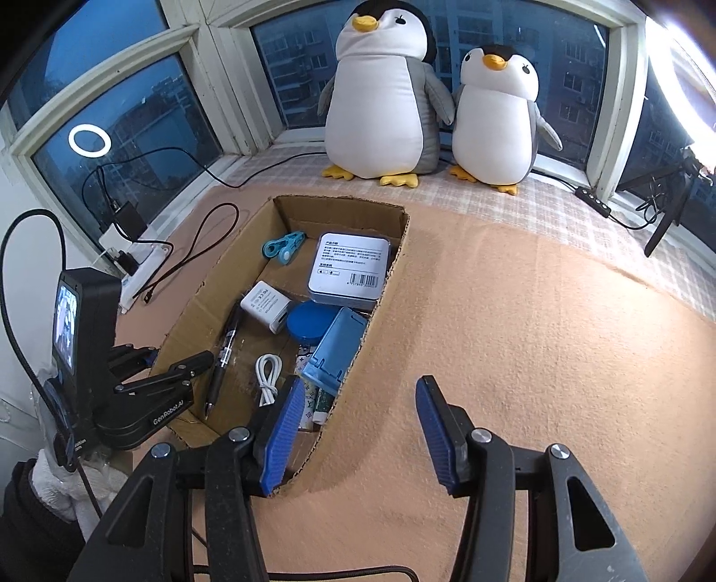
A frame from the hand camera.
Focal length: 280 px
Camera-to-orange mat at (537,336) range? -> 0.224 metres
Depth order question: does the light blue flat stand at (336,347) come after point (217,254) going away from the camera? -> no
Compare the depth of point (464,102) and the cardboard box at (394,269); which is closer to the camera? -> the cardboard box at (394,269)
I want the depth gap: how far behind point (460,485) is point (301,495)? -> 0.127 metres
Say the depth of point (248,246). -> 0.285 metres
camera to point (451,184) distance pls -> 0.361 metres
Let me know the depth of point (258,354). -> 0.259 metres
